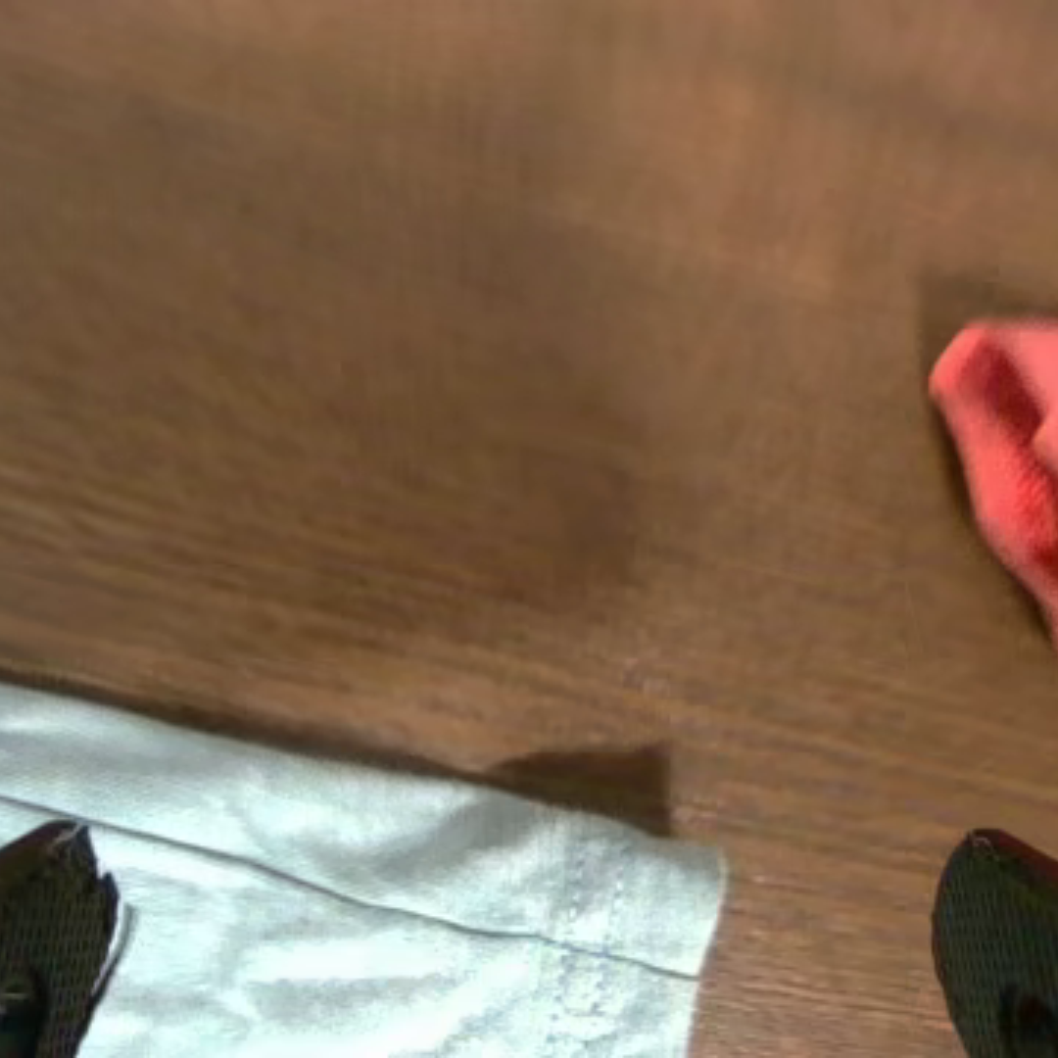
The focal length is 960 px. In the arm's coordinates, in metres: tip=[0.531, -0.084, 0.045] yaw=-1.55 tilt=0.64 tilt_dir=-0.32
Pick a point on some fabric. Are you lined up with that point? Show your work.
Fabric: at (383, 912)
Spot straight below the gripper: (442, 814)
Gap right in the image ≈ -0.008 m
Gap up in the image ≈ -0.014 m
Image right, in the arm's axes = (cos(yaw), sin(yaw)) = (cos(-1.55), sin(-1.55)) = (0.021, -1.000)
Image up, in the arm's axes = (-sin(yaw), cos(yaw)) = (1.000, 0.021)
Move = gap right * image right + gap up * image up = -0.008 * (0.021, -1.000) + (-0.014) * (1.000, 0.021) = (-0.014, 0.008) m
New position = tip + move = (0.531, -0.084) + (-0.014, 0.008) = (0.517, -0.076) m
Length of the move = sqrt((-0.014)^2 + 0.008^2) = 0.016 m
Lined up (within 0.02 m)? 0.016 < 0.02, so yes
